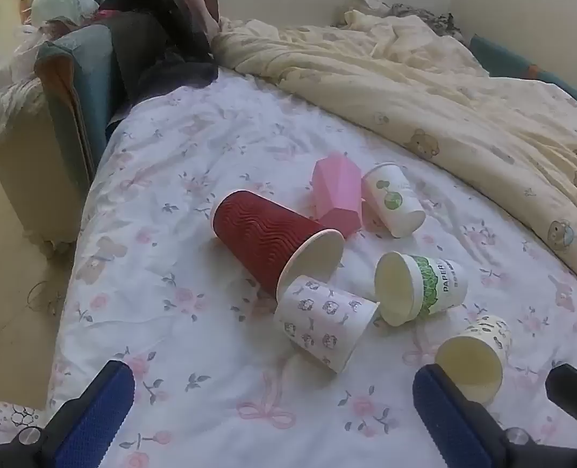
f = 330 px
nearer to lens (the point at (276, 145) / the floral bed sheet located at (218, 437)): the floral bed sheet located at (218, 437)
distance from the point at (276, 145) to the floral bed sheet located at (218, 437): 44.2 cm
Euclidean distance the red ribbed cup located at (270, 243) to the point at (507, 176): 42.9 cm
the yellowish bear cup located at (478, 356) ↔ the white cartoon cup located at (325, 323) distance: 14.1 cm
the white cartoon cup located at (325, 323) depth value: 24.5 cm
closer: the yellowish bear cup located at (478, 356) or the point at (192, 305): the yellowish bear cup located at (478, 356)
the point at (381, 19)–the pink faceted cup located at (338, 194) distance: 124.0 cm
